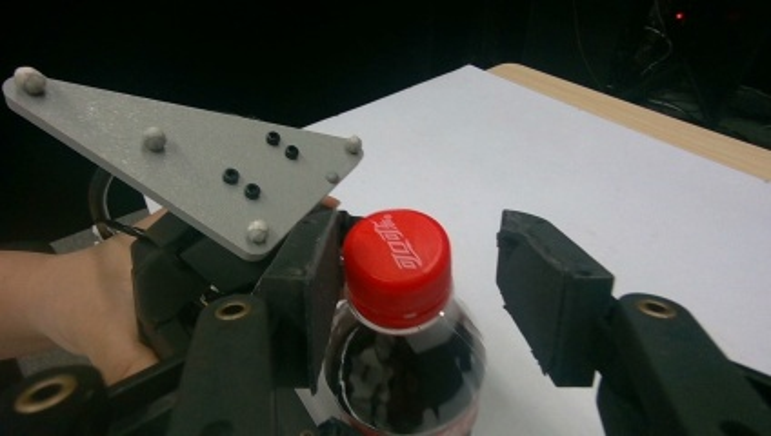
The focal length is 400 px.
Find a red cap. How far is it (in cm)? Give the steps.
Location: (397, 240)
Edge pixels: (397, 209), (397, 327)
Size in the image = 327 − 209 = 118 px
Actual size ≈ 3.4 cm
Distance = focal length × actual size / size in the image = 400 × 3.4 / 118 = 11.5 cm
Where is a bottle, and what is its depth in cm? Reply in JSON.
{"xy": [406, 351], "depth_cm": 11.7}
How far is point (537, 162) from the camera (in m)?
0.41
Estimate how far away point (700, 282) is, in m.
0.29
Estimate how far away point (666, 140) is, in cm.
43.3
